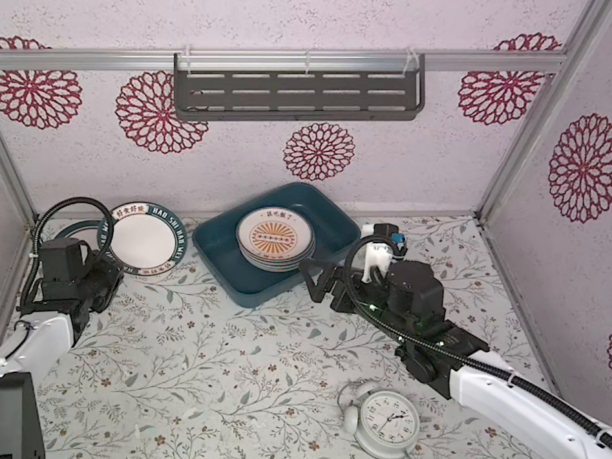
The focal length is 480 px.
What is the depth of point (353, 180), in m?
1.227
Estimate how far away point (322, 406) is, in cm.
91.9
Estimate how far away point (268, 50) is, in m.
0.950
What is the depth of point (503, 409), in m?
0.526
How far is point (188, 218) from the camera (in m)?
1.240
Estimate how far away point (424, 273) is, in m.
0.614
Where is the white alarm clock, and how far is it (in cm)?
(384, 423), 85.1 cm
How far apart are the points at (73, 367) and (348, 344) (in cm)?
56.6
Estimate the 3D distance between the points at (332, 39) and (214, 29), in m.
0.232
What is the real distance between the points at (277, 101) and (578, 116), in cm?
59.8
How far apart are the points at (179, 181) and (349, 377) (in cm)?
62.0
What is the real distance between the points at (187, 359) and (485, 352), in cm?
58.0
